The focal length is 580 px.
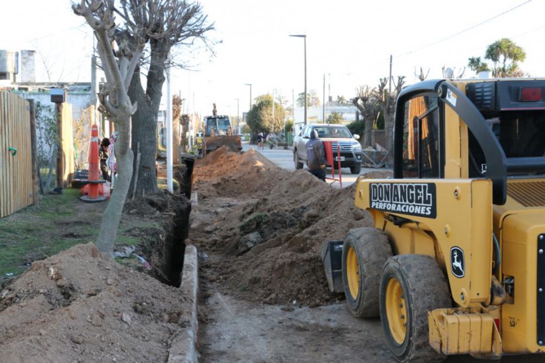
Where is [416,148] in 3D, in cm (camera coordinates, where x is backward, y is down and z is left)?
(-528, -29, -130)

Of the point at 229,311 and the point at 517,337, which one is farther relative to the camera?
the point at 229,311

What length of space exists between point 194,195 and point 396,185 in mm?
12706

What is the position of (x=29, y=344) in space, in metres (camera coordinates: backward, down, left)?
(-3.94, 1.10, 1.64)

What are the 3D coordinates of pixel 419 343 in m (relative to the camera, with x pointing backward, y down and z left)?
(-4.36, 1.21, -1.10)

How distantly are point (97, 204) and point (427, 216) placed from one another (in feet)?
33.0

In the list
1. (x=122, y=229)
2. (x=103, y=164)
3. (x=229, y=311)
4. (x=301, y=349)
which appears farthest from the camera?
(x=103, y=164)

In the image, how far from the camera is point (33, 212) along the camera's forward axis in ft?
37.7

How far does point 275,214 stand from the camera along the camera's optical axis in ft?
37.2

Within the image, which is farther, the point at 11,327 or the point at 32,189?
the point at 32,189

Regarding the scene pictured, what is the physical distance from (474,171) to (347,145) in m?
17.6

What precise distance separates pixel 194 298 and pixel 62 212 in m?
6.18

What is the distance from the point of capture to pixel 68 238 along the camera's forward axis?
9305 millimetres

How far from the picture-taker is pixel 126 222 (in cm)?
1125

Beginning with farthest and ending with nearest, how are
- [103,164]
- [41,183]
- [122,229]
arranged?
[103,164], [41,183], [122,229]

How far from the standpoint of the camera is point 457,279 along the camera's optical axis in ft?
13.2

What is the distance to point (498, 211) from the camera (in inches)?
156

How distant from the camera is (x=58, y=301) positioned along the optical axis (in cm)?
498

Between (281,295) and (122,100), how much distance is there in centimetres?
306

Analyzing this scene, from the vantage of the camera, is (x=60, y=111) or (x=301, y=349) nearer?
(x=301, y=349)

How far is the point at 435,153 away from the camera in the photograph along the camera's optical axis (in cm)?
482

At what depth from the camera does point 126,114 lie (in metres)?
6.75

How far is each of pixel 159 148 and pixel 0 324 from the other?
34.1 m
